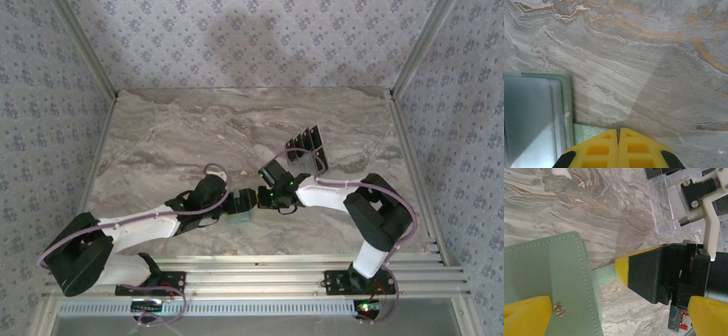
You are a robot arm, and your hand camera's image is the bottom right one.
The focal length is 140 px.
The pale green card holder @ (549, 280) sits 82 millimetres from the gripper's fingertips.
